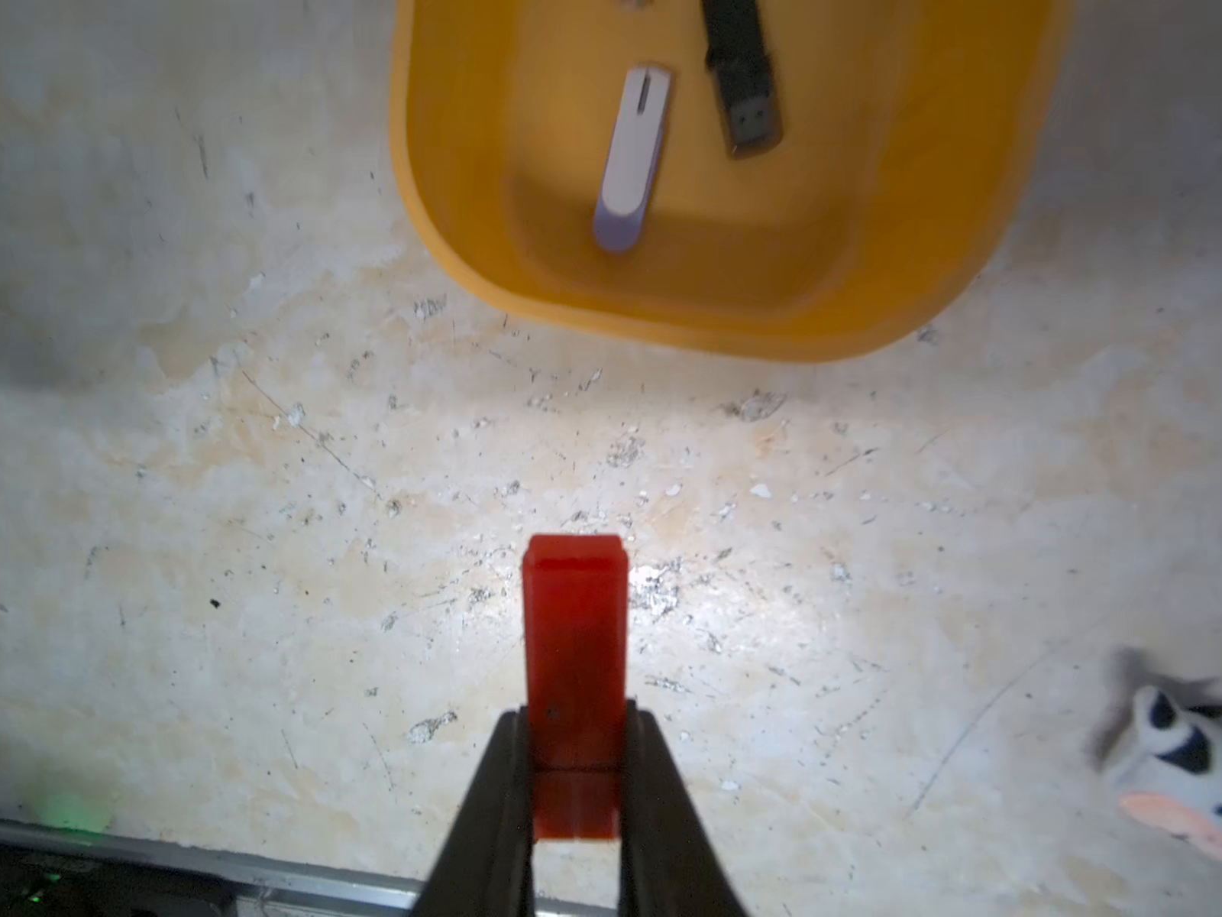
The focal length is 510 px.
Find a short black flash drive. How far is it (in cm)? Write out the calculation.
Position in the image: (742, 87)
Opposite edges: (715, 80), (771, 66)
Size in pixels = √((771 − 715)² + (80 − 66)²) = 58 px
Actual size ≈ 1.9 cm
Distance = focal length × actual size / size in pixels = 510 × 1.9 / 58 = 16.7 cm
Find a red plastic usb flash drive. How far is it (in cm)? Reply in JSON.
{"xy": [574, 627], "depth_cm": 7.3}
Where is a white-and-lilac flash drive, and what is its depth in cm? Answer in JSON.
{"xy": [632, 152], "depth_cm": 18.3}
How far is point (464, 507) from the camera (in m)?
0.220
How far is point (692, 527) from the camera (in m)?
0.208
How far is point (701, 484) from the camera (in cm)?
20.5
